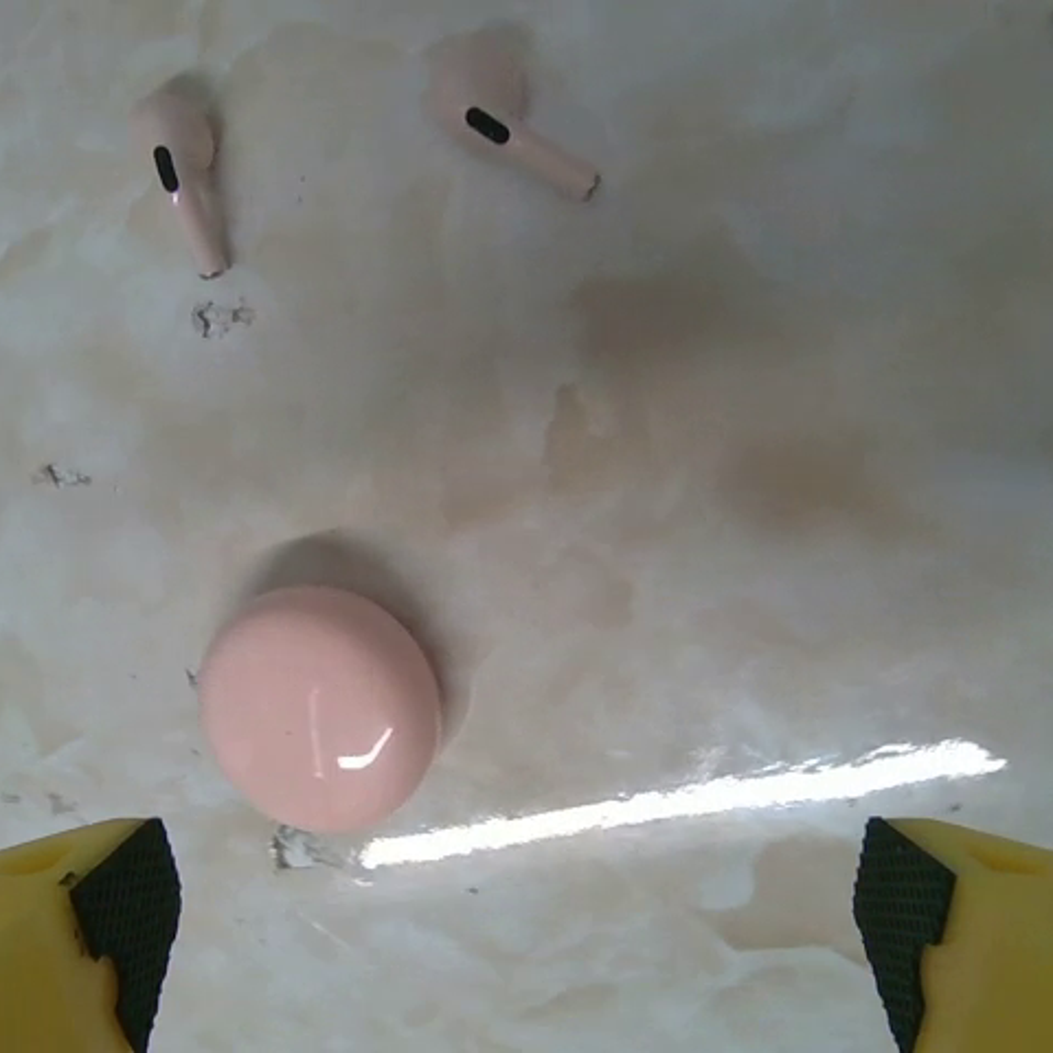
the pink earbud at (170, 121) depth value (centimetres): 17
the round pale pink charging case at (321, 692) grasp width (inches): 2
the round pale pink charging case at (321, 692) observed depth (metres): 0.16
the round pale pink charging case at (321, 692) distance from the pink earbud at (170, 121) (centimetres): 11
